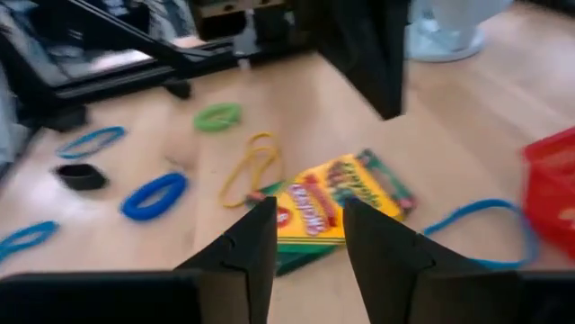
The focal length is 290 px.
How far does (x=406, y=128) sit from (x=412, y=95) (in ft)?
0.183

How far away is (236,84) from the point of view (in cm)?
40.5

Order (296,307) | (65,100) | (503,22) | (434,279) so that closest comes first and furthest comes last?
(434,279), (296,307), (503,22), (65,100)

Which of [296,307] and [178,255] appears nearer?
[296,307]

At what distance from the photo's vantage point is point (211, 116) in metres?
0.354

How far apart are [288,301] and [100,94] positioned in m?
0.425

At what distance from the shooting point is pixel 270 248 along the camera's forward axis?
0.086 metres

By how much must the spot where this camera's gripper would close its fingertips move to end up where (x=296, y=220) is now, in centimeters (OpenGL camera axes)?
(-0.3, -2.7, -11.6)

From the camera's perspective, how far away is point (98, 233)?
255 millimetres

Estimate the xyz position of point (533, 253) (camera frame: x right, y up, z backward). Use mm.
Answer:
(152, -57, -178)

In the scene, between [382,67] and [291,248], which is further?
[291,248]

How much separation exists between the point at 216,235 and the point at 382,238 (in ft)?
0.594

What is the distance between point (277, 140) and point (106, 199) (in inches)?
6.99

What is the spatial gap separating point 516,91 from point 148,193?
1.218ft

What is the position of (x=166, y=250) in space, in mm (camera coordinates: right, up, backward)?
(-94, -71, -229)

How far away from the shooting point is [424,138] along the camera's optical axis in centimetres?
26.5

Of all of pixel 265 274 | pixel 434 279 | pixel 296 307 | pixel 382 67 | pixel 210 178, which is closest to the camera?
pixel 434 279

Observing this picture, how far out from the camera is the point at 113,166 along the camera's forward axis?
0.320 metres

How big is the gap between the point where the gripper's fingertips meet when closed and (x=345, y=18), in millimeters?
103

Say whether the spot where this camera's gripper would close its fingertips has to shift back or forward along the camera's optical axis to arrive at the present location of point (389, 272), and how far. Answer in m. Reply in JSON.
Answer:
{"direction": "back", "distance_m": 0.039}

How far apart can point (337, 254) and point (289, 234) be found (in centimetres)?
3.7

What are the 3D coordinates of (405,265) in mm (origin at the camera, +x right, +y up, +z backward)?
(26, -22, -63)

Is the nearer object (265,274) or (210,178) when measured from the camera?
(265,274)

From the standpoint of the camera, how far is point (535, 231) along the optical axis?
18.7 centimetres

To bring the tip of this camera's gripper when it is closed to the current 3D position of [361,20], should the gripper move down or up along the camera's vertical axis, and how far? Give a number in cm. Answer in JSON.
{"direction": "up", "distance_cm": 9.1}

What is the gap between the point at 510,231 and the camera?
0.624 ft

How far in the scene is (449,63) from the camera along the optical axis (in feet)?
1.126
